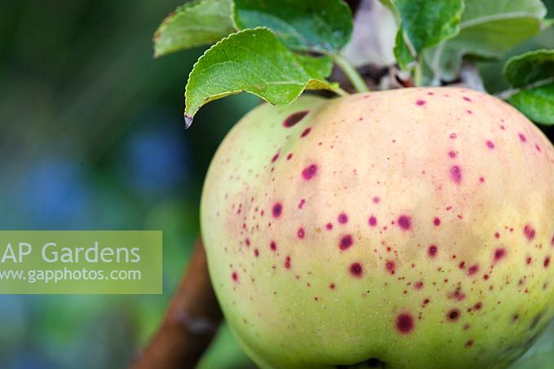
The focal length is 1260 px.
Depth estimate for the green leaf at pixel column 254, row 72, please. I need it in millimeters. 271 millimetres
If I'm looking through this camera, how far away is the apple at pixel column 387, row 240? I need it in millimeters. 260 millimetres
